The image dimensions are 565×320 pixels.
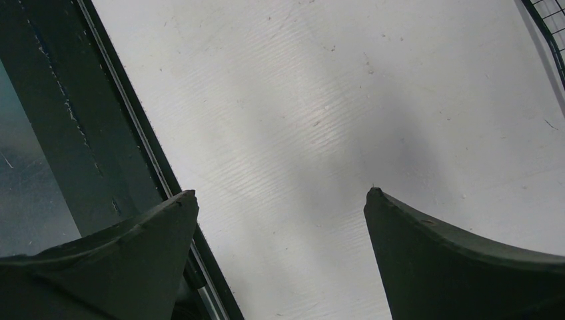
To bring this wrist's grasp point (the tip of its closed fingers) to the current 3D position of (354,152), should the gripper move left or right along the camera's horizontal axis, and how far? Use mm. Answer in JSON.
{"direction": "right", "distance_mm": 71}

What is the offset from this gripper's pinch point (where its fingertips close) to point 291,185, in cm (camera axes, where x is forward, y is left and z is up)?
(14.8, -1.0, -0.6)

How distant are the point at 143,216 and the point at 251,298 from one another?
25.0cm

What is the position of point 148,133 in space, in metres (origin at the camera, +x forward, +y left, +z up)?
(0.332, 0.155, 0.034)

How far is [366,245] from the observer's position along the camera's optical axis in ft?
0.941

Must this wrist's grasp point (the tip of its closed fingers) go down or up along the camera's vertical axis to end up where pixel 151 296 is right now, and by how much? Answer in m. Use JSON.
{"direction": "down", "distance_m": 0.028}

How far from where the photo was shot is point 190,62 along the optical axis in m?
0.309

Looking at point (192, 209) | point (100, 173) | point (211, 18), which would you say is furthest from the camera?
point (100, 173)

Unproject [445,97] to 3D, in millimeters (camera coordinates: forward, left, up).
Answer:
(260, -148, 59)

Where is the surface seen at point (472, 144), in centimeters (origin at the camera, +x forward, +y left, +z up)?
(25.9, -17.2, 1.7)

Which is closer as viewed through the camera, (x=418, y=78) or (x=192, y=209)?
(x=192, y=209)

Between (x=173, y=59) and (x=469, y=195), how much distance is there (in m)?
0.329

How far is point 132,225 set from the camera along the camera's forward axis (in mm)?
95

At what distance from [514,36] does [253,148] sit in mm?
255

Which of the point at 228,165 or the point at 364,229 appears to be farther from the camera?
the point at 228,165

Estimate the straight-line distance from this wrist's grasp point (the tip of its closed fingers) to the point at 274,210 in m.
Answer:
0.158

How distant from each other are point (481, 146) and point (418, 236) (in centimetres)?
21.8

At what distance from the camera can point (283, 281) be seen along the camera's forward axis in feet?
1.014

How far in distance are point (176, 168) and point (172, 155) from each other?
0.015m

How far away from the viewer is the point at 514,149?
25.2 cm

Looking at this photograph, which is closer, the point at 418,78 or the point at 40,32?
the point at 418,78

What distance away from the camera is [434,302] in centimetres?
8.3

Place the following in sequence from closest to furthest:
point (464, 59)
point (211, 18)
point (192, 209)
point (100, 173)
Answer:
point (192, 209)
point (464, 59)
point (211, 18)
point (100, 173)

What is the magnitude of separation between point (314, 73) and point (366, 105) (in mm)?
60

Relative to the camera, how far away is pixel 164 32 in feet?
1.025

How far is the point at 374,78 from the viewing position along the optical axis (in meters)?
0.272

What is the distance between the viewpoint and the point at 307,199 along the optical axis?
295 mm
